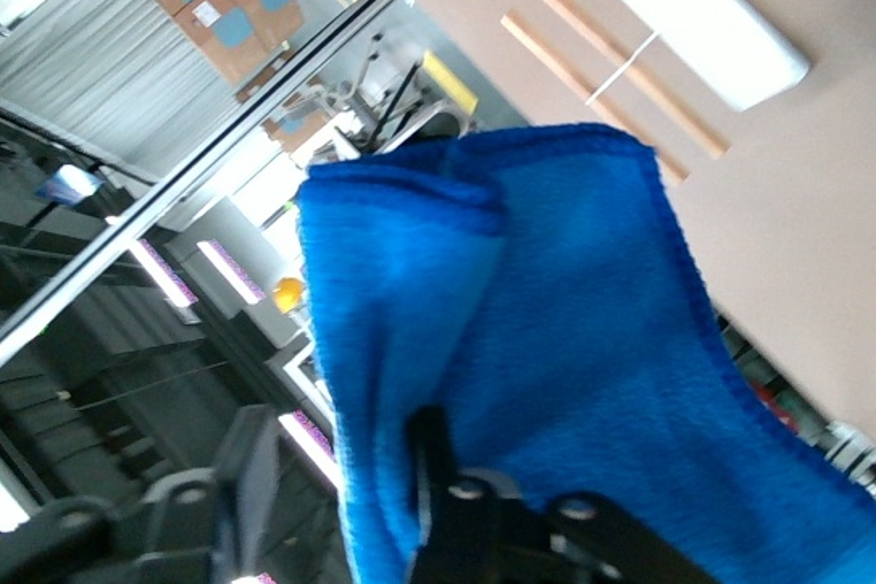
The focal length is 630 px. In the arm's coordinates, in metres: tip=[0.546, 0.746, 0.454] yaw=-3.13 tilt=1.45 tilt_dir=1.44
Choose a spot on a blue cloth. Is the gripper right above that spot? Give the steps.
Blue cloth: pixel (502, 278)
Going straight down, the gripper lands at: (483, 308)
Offset right in the picture ≈ -0.002 m
Offset up in the picture ≈ -0.001 m
Picture right, in the arm's axes = (cos(yaw), sin(yaw)) = (cos(-3.13), sin(-3.13)) = (-1.000, -0.012)
Picture up, in the arm's axes = (-sin(yaw), cos(yaw)) = (0.012, -1.000)
Move = offset right × picture right + offset up × picture up = -0.002 × (-1.000, -0.012) + (-0.001) × (0.012, -1.000) = (0.002, 0.001) m
Goal = tip + move = (0.546, 0.746) + (0.002, 0.001) = (0.548, 0.747) m
Distance to move = √(0.002² + 0.001²) = 0.002 m
Lined up (within 0.02 m)? 0.002 < 0.02, so yes
